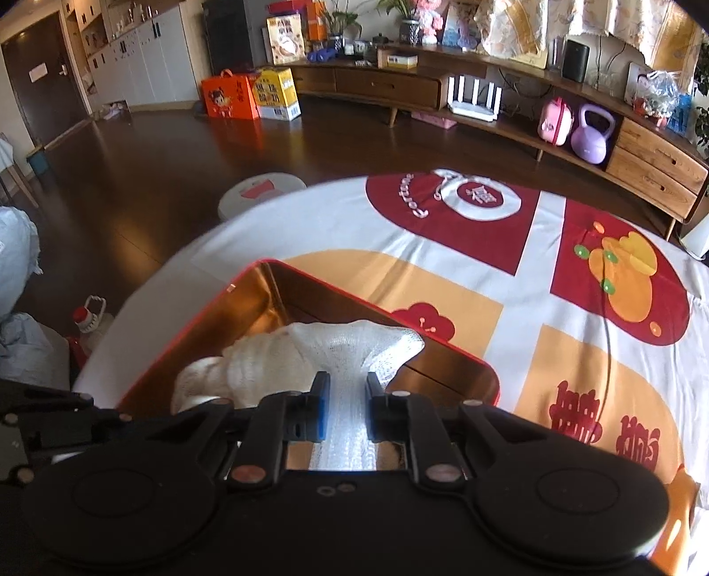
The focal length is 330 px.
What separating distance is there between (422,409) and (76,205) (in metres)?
2.43

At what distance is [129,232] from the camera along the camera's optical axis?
1.27 metres

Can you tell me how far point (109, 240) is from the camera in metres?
1.26

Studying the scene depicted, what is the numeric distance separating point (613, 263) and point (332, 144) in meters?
1.50

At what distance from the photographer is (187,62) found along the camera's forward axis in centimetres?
185.5

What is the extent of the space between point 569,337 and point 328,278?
229mm

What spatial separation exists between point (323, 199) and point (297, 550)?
37.8 centimetres

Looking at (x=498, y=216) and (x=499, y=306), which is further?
(x=498, y=216)

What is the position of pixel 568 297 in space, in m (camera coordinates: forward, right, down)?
(0.272, 0.217, -0.005)

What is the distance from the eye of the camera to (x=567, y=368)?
229 millimetres

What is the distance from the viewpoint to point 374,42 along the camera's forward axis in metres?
1.36

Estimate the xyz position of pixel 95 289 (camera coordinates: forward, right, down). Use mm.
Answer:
(1075, -1040, -52)

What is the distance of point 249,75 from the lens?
1583 millimetres

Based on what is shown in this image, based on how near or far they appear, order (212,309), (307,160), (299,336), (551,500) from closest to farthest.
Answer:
1. (551,500)
2. (299,336)
3. (212,309)
4. (307,160)

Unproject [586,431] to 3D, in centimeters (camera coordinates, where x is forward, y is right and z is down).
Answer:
(19.0, 18.2, 9.9)

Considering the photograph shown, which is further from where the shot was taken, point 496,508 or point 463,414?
point 463,414

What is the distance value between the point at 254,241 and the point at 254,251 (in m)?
0.02

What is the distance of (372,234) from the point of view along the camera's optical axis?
13.25 inches

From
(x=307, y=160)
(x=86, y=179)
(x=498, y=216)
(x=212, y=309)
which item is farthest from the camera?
(x=86, y=179)

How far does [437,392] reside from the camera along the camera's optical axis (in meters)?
0.22

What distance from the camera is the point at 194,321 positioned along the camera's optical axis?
0.20 metres

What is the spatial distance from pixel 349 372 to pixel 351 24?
2.15 metres

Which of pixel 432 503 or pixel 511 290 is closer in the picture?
pixel 432 503
